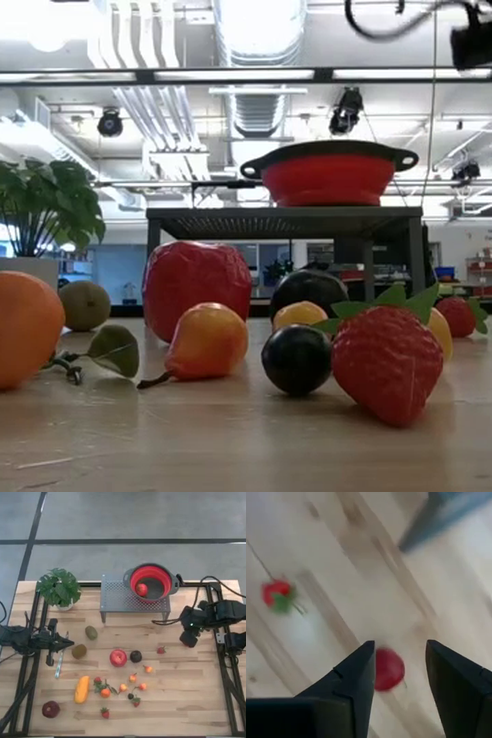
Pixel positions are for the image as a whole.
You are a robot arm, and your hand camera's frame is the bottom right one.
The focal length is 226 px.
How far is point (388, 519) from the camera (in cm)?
27.7
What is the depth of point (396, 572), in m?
0.28
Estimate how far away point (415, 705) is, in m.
0.28
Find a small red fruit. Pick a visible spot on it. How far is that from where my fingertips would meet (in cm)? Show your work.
Where the fingertips would meet: at (405, 653), depth: about 10.9 cm
Small red fruit: at (388, 669), depth: about 23.1 cm
Forward = object depth - fingertip depth = 23.1 - 10.9 = 12.2 cm
Right of the fingertips: about -0.6 cm
Down from the fingertips: about 3.7 cm
Total distance = sqrt(forward^2 + right^2 + down^2) = sqrt(12.2^2 + (-0.6)^2 + 3.7^2) = 12.8 cm
